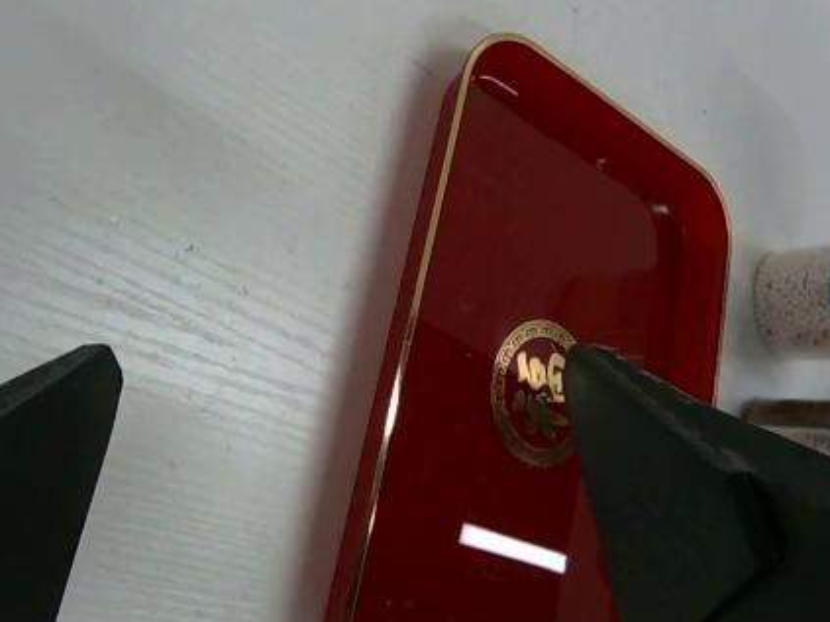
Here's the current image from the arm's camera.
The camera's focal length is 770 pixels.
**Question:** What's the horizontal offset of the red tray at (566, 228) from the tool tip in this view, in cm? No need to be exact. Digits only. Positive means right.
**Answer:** 9

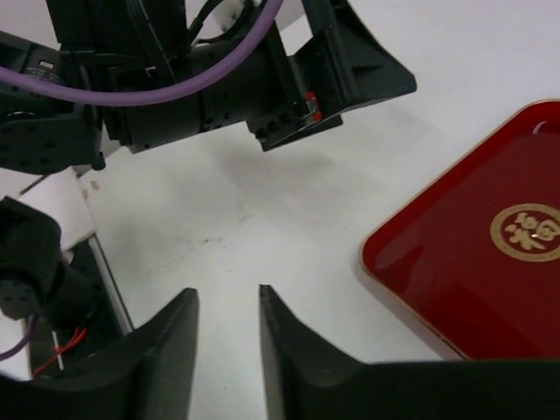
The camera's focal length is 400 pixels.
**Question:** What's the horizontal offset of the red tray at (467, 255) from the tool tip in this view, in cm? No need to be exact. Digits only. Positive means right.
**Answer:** 19

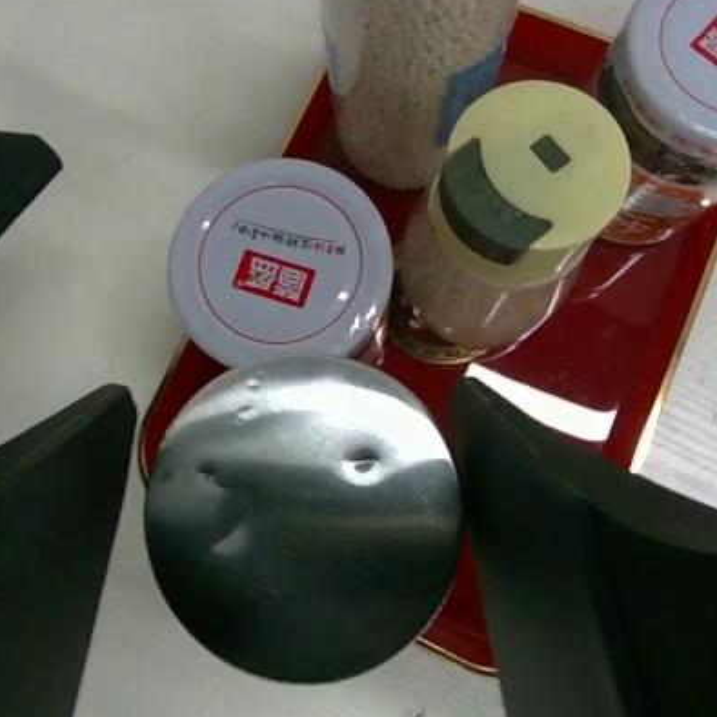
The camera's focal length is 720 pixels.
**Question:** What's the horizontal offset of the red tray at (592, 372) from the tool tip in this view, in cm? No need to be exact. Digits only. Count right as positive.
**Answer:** 11

